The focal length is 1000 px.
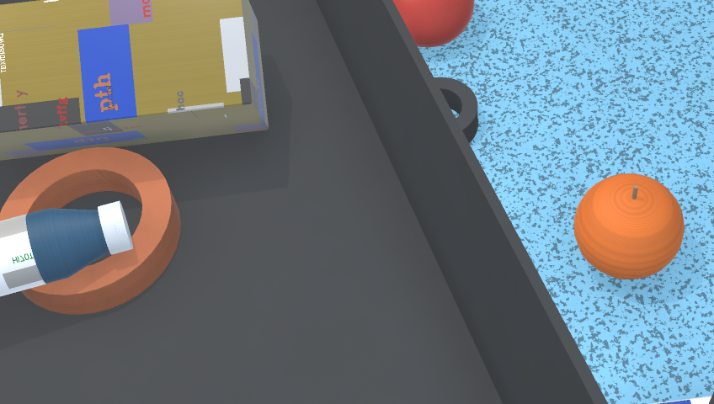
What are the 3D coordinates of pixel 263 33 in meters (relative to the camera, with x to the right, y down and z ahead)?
(-0.070, -0.125, 0.743)

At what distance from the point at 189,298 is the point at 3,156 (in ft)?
0.57

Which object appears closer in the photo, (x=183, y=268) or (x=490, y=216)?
(x=490, y=216)

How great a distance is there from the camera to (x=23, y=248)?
0.57 meters

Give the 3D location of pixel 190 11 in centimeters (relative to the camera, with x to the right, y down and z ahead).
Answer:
(-10.0, -11.5, 60.2)

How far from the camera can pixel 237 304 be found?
608 millimetres

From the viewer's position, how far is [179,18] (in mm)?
601

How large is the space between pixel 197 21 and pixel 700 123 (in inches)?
12.98

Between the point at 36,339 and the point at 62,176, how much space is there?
109mm

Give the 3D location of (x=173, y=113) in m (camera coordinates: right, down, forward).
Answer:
(-0.109, -0.053, 0.598)

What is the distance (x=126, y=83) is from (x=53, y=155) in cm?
12.7

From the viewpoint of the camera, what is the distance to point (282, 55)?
0.73m

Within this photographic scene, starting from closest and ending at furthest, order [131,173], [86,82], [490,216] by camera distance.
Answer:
[490,216] → [86,82] → [131,173]

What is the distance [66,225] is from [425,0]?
0.28 meters

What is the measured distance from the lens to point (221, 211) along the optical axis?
65.1 centimetres

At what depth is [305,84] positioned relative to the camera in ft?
2.32

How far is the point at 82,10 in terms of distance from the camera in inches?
23.75

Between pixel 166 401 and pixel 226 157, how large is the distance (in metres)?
0.18

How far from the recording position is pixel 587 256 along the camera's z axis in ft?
1.89

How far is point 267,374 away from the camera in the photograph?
579 millimetres

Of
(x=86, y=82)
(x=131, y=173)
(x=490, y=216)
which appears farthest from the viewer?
(x=131, y=173)
